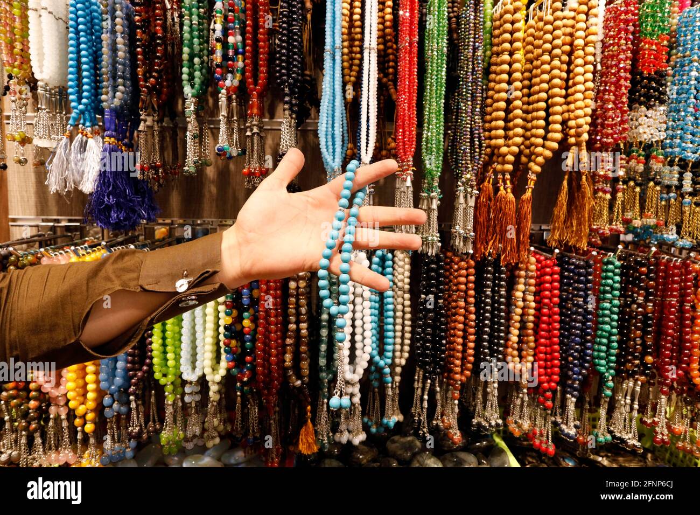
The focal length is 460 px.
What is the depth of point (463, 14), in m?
0.496
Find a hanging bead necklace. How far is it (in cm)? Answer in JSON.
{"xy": [343, 280], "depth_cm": 38.1}
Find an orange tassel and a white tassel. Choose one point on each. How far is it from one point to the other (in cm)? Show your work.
Orange tassel: pixel (482, 216), depth ≈ 50.9 cm
White tassel: pixel (60, 167), depth ≈ 49.3 cm
Difference across the image ≈ 46.2 cm
Depth difference = 50.9 − 49.3 = 1.6 cm
Total distance = √(difference across the image² + depth difference²) = √(46.2² + 1.6²) = 46.2 cm
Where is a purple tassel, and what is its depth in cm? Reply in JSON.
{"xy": [116, 188], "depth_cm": 49.3}
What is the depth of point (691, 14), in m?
0.500
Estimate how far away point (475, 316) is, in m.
0.532
